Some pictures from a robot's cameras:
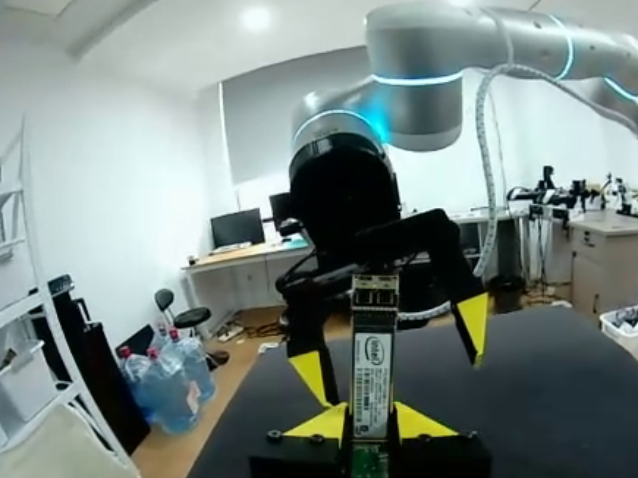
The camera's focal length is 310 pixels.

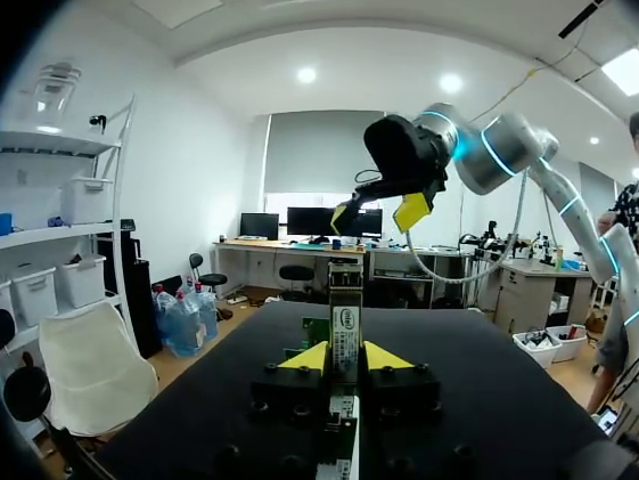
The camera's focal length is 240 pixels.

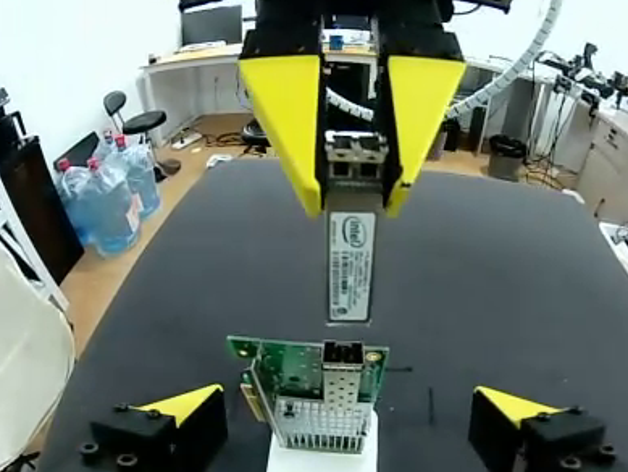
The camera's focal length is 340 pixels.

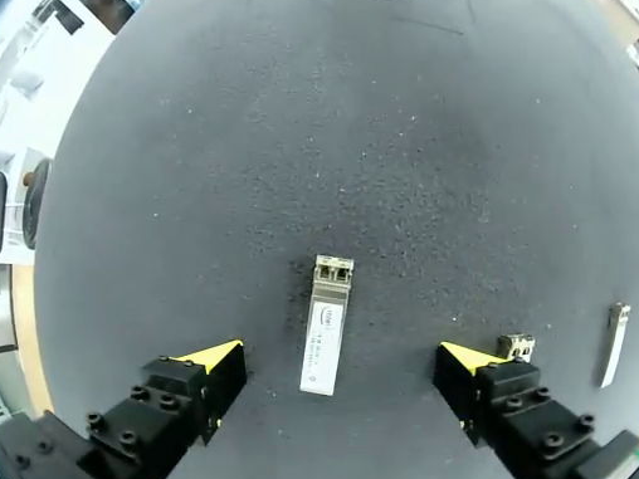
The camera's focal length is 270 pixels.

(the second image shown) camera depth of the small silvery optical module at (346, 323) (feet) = 0.3
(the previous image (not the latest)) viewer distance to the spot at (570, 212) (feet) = 1.5
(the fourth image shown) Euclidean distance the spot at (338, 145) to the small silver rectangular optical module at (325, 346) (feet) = 0.3
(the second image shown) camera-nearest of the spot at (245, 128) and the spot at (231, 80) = spot at (231, 80)
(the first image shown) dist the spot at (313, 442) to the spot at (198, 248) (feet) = 10.2
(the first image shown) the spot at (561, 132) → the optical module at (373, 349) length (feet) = 11.1
